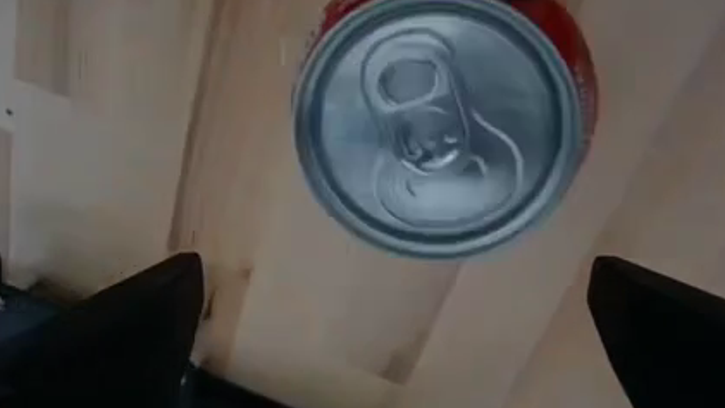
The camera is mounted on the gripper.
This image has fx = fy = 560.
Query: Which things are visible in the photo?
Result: A can, a wooden surface, dark gripper fingers, and dark items at the lower left.
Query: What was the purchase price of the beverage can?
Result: The photo cannot tell.
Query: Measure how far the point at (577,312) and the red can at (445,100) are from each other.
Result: Approx. 17.9 centimetres.
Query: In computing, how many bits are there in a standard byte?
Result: Eight bits.
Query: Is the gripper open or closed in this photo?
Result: It is open.
